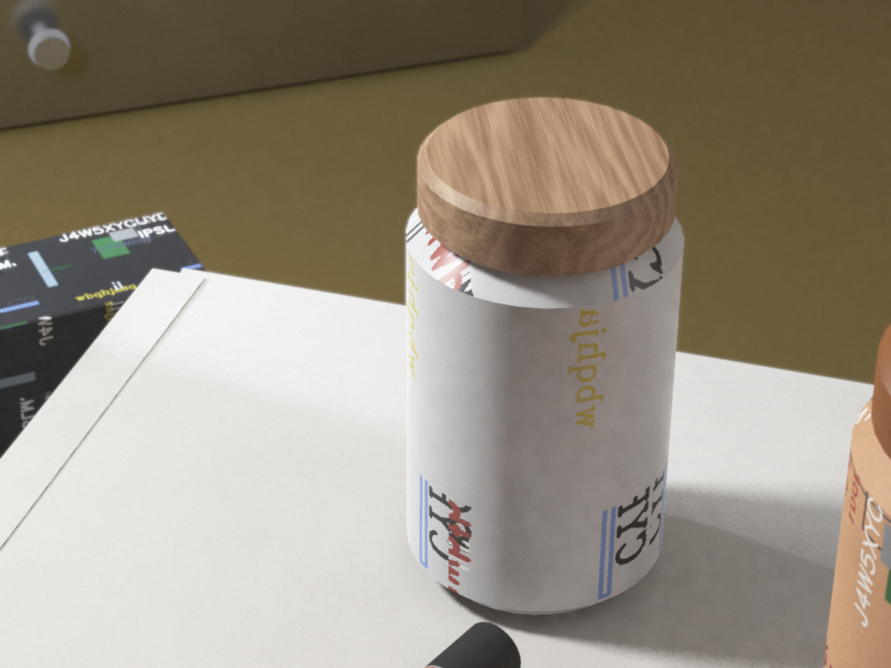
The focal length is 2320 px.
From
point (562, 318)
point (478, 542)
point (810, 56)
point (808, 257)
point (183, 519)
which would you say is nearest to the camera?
point (562, 318)

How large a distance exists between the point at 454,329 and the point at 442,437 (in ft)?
0.097

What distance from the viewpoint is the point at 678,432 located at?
58.9cm

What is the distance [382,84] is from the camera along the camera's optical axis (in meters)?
1.665

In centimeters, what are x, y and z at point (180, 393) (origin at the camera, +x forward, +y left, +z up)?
(60.2, 6.9, -1.6)

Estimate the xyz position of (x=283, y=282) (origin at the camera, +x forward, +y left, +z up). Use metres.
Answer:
(1.437, 0.101, 0.032)

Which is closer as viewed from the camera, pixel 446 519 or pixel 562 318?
pixel 562 318

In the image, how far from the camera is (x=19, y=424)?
900 millimetres

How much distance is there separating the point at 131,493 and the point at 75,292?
342 mm

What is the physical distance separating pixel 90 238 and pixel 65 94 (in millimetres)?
686

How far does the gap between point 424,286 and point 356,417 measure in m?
0.109

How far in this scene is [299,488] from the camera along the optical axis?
568 mm

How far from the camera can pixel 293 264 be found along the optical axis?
145.5cm

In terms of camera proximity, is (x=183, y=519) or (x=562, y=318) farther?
(x=183, y=519)

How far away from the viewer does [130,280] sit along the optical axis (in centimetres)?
90.4

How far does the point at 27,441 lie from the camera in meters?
0.583

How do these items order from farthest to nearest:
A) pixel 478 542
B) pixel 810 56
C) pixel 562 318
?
pixel 810 56, pixel 478 542, pixel 562 318

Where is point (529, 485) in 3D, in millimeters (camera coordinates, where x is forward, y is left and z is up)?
(501, -18, -33)

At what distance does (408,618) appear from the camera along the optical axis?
1.727 ft

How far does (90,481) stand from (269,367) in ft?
0.214

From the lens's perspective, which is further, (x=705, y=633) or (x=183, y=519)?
(x=183, y=519)

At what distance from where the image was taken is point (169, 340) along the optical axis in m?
0.623

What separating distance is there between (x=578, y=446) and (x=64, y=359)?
1.428ft
